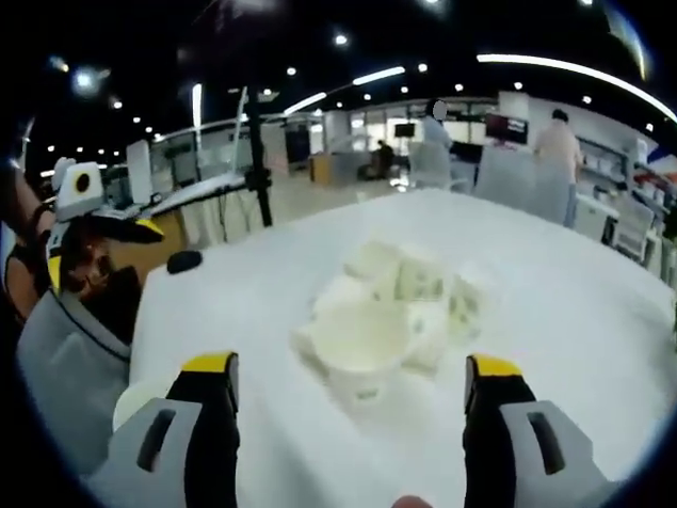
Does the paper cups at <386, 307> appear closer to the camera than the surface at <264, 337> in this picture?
Yes
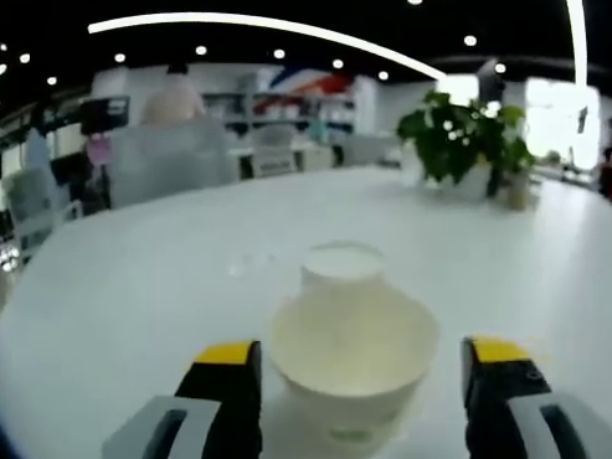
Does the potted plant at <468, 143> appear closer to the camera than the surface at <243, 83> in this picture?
Yes
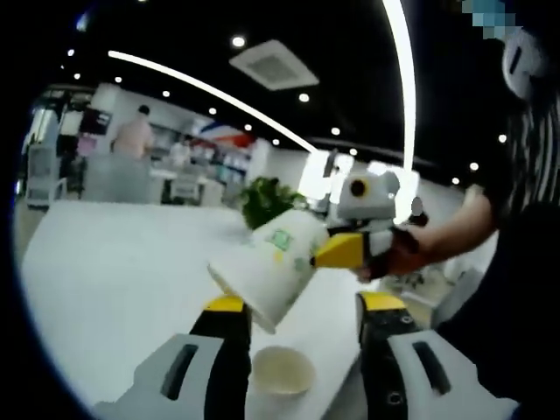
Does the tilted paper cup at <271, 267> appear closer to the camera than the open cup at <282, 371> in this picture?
Yes
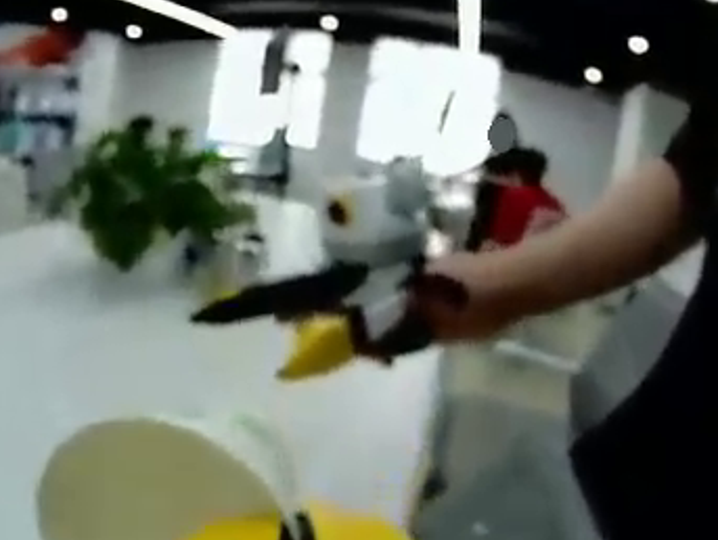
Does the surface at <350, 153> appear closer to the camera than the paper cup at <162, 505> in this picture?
No
